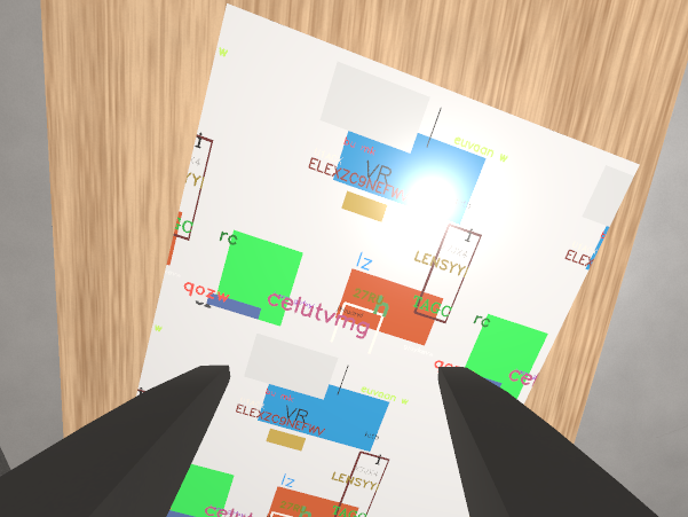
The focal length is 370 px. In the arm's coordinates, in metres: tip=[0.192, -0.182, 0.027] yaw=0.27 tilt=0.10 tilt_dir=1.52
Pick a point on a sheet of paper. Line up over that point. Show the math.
Sheet of paper: at (357, 288)
Going straight down, the gripper lands at: (343, 294)
Gap right in the picture ~ 0.007 m
Gap up in the picture ~ 0.003 m
Picture right, in the arm's axes = (cos(yaw), sin(yaw)) = (cos(0.27), sin(0.27)) = (0.964, 0.267)
Picture up, in the arm's axes = (-sin(yaw), cos(yaw)) = (-0.267, 0.964)
Move = gap right * picture right + gap up * picture up = 0.007 * (0.964, 0.267) + 0.003 * (-0.267, 0.964) = (0.006, 0.005) m
Target = tip + move = (0.192, -0.182) + (0.006, 0.005) = (0.198, -0.177) m
Distance to move = sqrt(0.006**2 + 0.005**2) = 0.008 m
Lined up already (within 0.02 m)? 0.008 < 0.02, so yes
